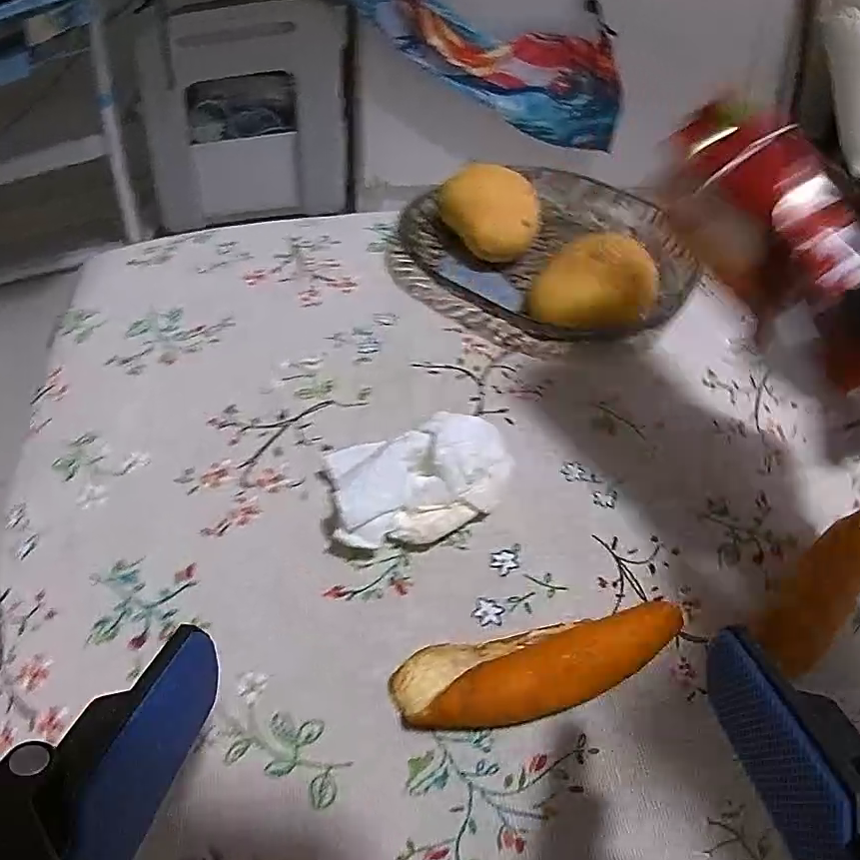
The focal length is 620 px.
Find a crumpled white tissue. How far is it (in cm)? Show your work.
Location: (416, 485)
Edge pixels: (400, 434), (438, 538)
Size in the image = √((438 - 400)² + (538 - 434)²) = 111 px
True size ≈ 3.5 cm
Distance from the camera = focal length · true size / size in the image = 620 · 3.5 / 111 = 19.5 cm
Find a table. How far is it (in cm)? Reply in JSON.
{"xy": [221, 371], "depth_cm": 22.1}
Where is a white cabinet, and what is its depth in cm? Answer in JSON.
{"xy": [246, 111], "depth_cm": 87.3}
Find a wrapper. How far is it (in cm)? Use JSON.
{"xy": [782, 211], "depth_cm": 13.1}
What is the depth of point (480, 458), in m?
0.196
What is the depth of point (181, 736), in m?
0.089
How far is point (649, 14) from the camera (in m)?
0.847
